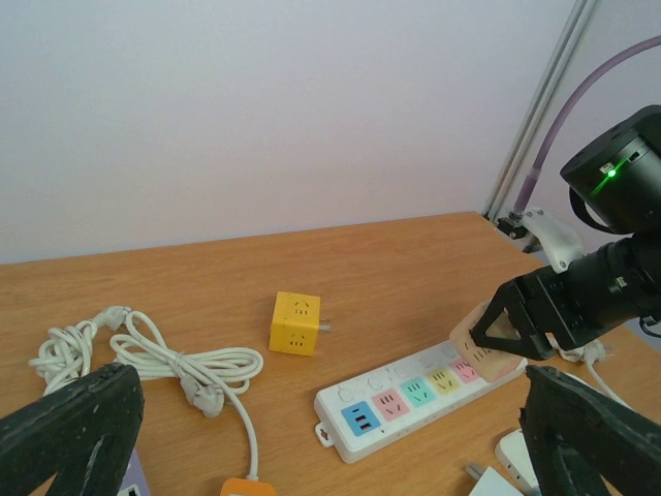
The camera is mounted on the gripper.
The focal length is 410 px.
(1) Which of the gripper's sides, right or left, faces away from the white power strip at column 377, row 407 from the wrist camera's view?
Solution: Left
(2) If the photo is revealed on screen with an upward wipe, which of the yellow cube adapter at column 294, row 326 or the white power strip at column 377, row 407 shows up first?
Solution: The white power strip
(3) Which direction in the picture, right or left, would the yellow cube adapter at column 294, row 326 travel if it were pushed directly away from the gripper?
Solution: Left
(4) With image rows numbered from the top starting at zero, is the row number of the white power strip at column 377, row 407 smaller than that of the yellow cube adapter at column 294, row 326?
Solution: No
